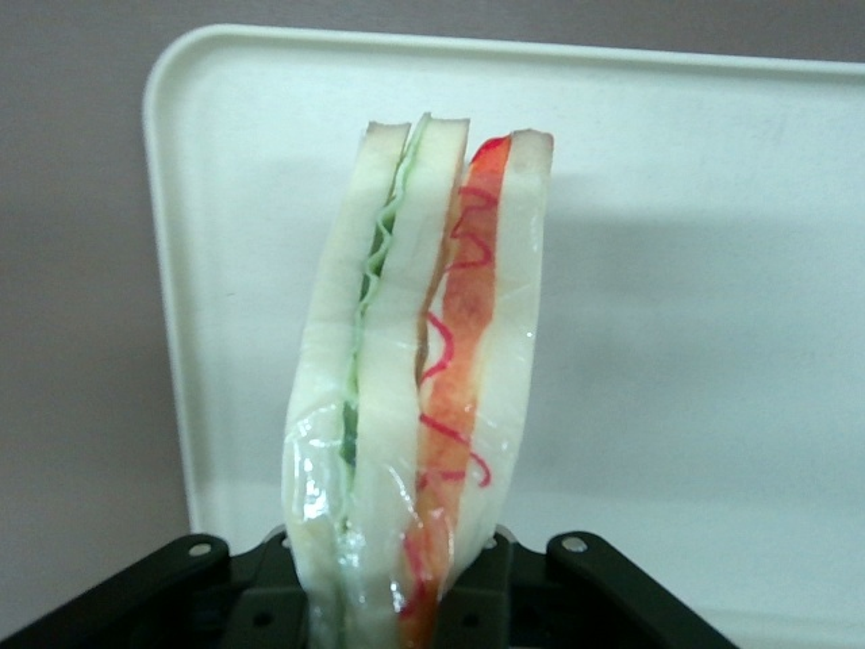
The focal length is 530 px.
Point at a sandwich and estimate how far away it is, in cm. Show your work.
Location: (410, 391)
Edge pixels: (296, 370), (526, 404)
Span in pixels = sqrt((526 - 296)^2 + (404 - 370)^2) = 232 px
Real span: about 4.8 cm
Depth = focal length * real span / span in pixels = 530 * 4.8 / 232 = 11.0 cm
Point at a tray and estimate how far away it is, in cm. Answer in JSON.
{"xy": [677, 162], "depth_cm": 19.5}
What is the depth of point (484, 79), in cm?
18.9
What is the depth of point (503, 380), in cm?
10.7
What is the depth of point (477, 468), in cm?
10.4
